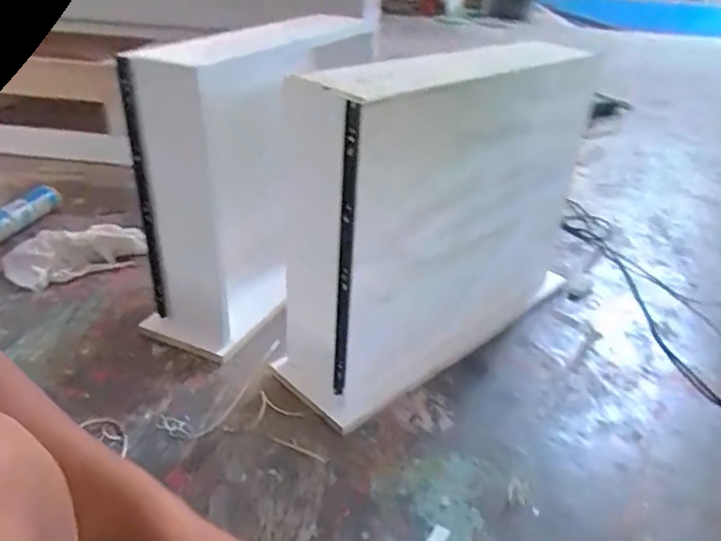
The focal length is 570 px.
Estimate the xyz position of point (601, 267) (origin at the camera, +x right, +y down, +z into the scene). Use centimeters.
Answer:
(59.7, -0.8, 141.3)

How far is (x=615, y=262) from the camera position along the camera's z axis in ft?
4.671

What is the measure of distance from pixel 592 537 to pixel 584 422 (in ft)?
0.720

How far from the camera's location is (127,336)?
41.94 inches

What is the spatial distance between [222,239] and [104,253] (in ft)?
1.648

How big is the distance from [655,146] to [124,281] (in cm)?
203.4

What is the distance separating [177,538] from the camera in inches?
14.79

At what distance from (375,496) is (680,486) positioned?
1.406ft

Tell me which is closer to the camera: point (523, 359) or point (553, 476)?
point (553, 476)

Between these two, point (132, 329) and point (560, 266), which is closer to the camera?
point (132, 329)

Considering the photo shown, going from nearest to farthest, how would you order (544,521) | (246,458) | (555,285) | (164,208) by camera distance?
1. (544,521)
2. (246,458)
3. (164,208)
4. (555,285)

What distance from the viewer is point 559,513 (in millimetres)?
766

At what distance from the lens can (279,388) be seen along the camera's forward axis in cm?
94.8

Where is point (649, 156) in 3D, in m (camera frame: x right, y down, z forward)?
(1.186, -0.469, 2.341)

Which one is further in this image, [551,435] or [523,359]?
[523,359]

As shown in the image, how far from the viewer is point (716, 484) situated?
2.633 feet

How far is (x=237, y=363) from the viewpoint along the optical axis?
100.0 cm

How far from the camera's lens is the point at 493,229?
928 mm

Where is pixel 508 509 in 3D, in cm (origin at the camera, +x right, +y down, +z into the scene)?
(20.1, 32.4, 77.3)

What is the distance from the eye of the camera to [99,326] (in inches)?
42.30

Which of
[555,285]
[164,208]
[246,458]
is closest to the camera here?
[246,458]

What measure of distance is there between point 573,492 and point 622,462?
0.344ft

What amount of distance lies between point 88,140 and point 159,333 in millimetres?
990
